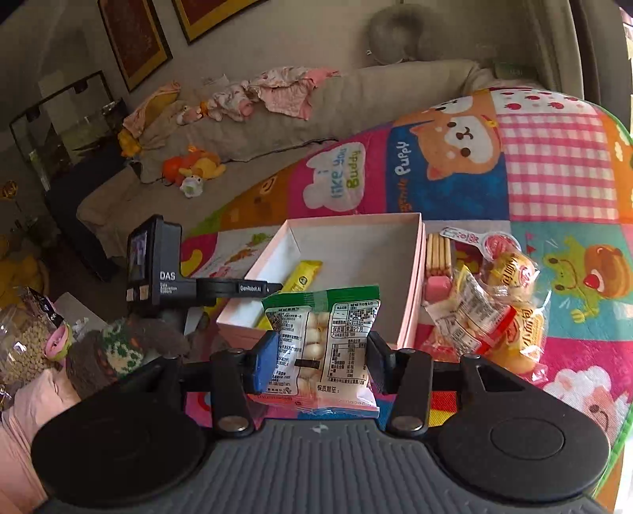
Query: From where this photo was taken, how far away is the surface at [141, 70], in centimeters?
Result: 154.4
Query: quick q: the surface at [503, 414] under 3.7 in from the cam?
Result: yes
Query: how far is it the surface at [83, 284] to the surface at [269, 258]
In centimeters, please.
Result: 257.8
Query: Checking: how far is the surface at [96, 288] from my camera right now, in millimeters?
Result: 1851
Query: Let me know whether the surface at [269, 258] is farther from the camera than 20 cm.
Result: yes
